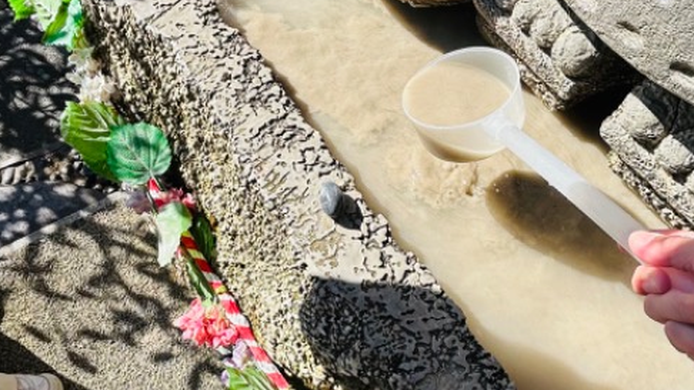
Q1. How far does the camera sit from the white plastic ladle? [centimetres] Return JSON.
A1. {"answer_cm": 94.2}

